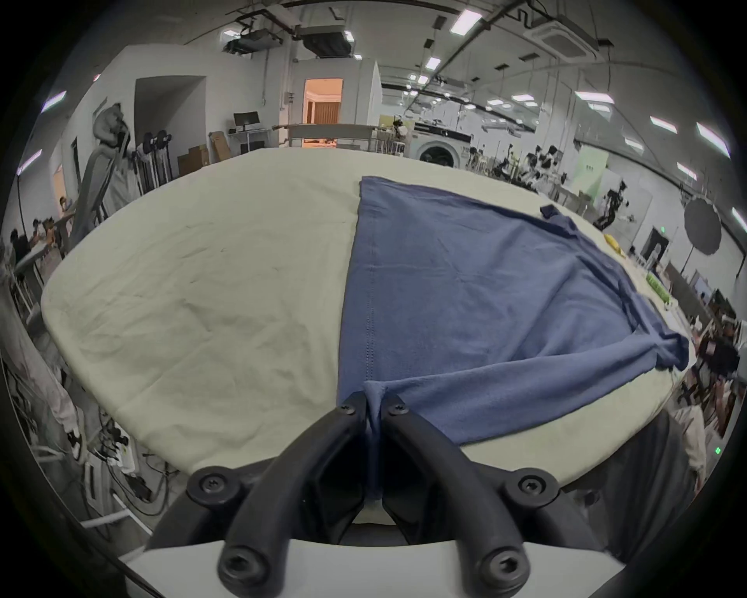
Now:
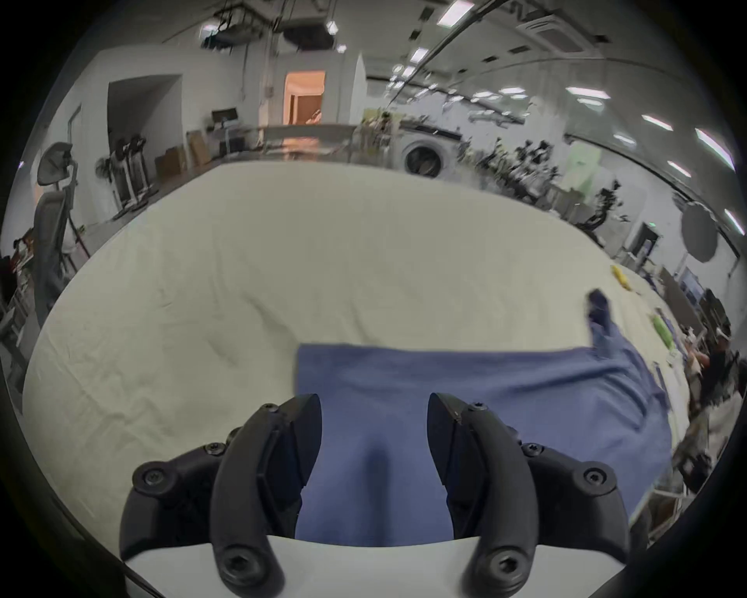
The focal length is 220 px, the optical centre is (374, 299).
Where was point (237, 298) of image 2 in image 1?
[308, 185]
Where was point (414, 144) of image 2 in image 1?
[428, 145]
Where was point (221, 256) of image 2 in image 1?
[289, 175]
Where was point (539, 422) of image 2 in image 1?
[524, 253]
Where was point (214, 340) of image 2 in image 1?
[294, 195]
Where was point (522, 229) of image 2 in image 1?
[516, 196]
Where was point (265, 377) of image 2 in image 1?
[333, 204]
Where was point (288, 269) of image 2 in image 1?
[341, 180]
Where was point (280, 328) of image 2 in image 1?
[340, 193]
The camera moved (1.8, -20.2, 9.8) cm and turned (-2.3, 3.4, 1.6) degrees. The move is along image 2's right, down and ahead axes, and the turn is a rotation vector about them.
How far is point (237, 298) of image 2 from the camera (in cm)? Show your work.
Match in image 1: (308, 185)
Lens distortion: too large to triangulate
Depth by eye ≈ 21.9 cm
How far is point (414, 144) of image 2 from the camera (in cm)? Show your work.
Match in image 1: (428, 145)
Lens distortion: too large to triangulate
Depth by eye ≈ 161.0 cm
